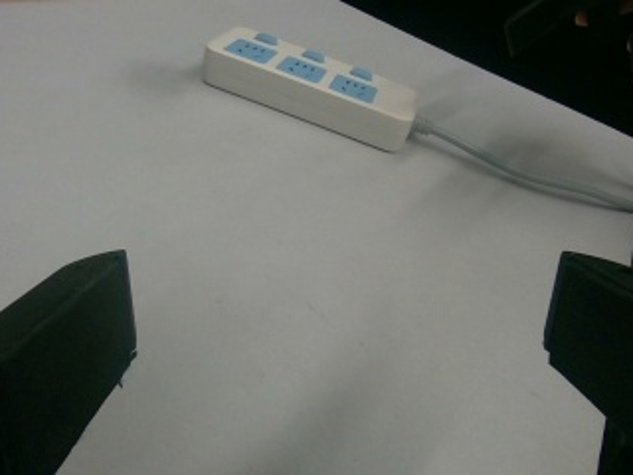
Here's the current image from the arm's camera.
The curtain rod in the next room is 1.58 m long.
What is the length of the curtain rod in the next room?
The curtain rod is 1.58 m long.
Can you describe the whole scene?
A white power strip with three blue sockets lies on a pale, plain surface, its cord running off to the right. Two dark gripper fingers come in from the lower left and lower right. The upper right corner is mostly dark.
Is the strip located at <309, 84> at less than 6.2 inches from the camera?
no
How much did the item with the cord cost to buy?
The photo doesn't show its price, so I can't tell.
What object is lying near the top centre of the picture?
A power strip
